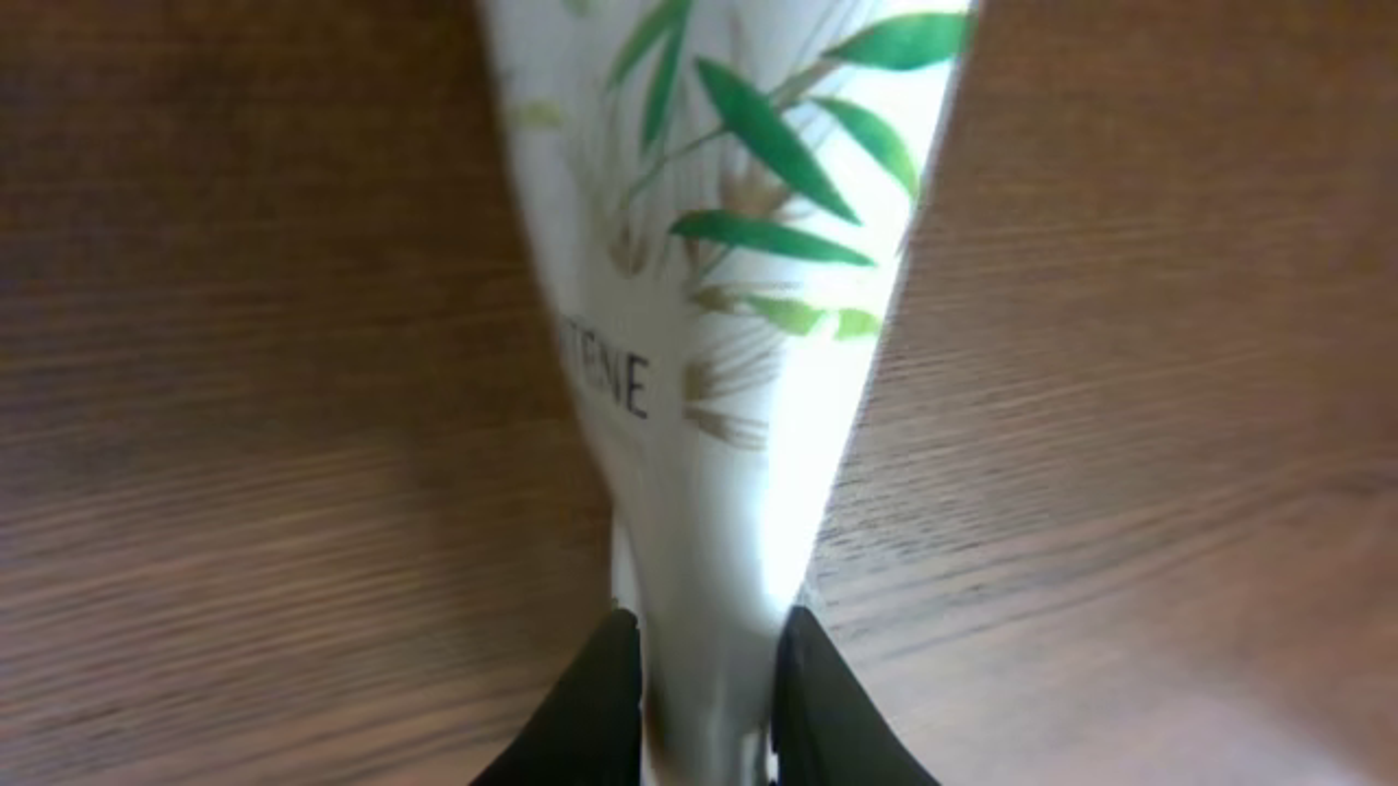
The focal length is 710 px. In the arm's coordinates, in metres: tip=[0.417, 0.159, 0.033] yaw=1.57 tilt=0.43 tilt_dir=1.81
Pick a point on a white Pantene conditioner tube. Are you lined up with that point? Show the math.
White Pantene conditioner tube: pixel (671, 164)
Where the gripper would land: (606, 519)
Offset right in the image ≈ 0.005 m
Offset up in the image ≈ 0.061 m
Image right, in the arm's axes = (cos(yaw), sin(yaw)) = (cos(1.57), sin(1.57)) = (0.001, 1.000)
Image up, in the arm's axes = (-sin(yaw), cos(yaw)) = (-1.000, 0.001)
Move = offset right × image right + offset up × image up = 0.005 × (0.001, 1.000) + 0.061 × (-1.000, 0.001) = (-0.061, 0.005) m
New position = tip + move = (0.417, 0.159) + (-0.061, 0.005) = (0.356, 0.164) m
Distance to move = √((-0.061)² + 0.005²) = 0.061 m
Lined up (within 0.02 m)? 0.061 ≥ 0.02, so no
